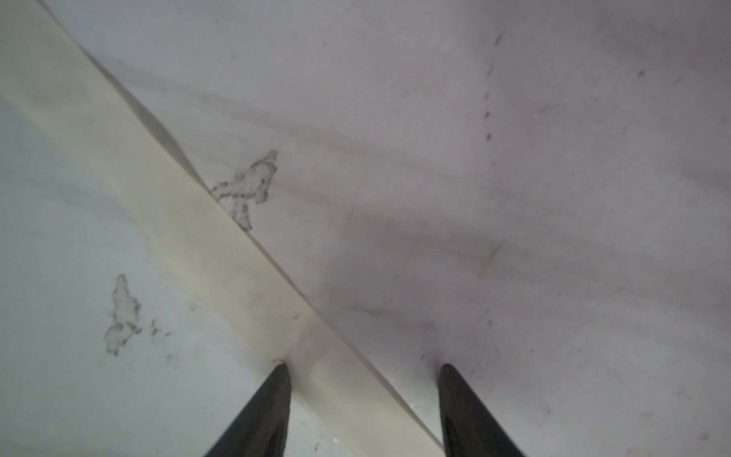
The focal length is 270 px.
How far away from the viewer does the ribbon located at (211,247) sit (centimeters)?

9.0

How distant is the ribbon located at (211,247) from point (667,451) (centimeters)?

17.3

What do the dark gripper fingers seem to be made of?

They seem to be made of black plastic or rubber.

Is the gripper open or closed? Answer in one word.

Open

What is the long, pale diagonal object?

It looks like a cream ribbon or strip of tape.

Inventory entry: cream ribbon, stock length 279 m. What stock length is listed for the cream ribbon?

The listed stock length is 279 m.

